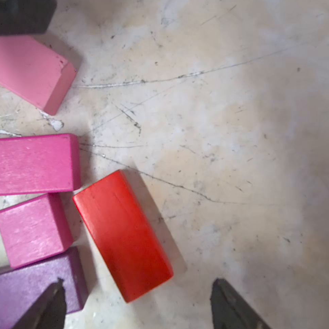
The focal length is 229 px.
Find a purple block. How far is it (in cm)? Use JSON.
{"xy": [18, 295], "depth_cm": 12.2}
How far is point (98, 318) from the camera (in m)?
0.135
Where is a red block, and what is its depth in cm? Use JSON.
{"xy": [122, 233], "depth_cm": 12.0}
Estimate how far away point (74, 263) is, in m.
0.126
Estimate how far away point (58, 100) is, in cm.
13.2
